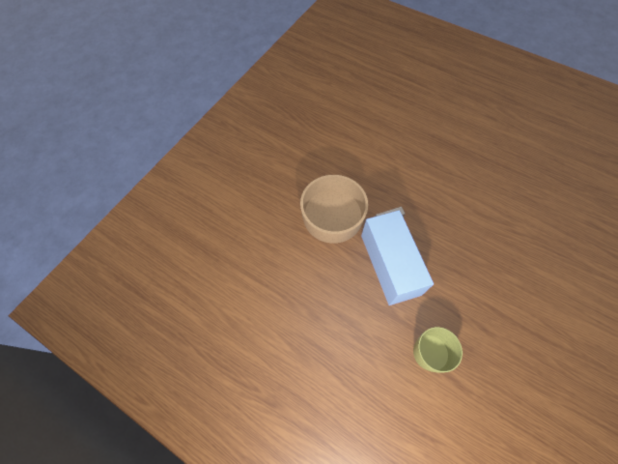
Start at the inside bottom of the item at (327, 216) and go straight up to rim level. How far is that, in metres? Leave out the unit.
0.045
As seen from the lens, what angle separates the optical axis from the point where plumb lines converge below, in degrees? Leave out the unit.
25
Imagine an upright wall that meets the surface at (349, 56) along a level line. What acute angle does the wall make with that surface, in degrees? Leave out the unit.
90
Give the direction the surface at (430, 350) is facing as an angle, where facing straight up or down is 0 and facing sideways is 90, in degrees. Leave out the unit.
0
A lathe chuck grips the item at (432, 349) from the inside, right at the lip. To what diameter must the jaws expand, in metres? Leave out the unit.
0.065
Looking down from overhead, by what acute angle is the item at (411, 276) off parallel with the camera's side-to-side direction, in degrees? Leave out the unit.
73
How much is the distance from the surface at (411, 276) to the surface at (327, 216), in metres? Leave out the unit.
0.210
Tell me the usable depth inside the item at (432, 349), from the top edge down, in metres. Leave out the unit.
0.048
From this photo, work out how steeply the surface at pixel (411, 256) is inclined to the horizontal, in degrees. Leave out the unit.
0
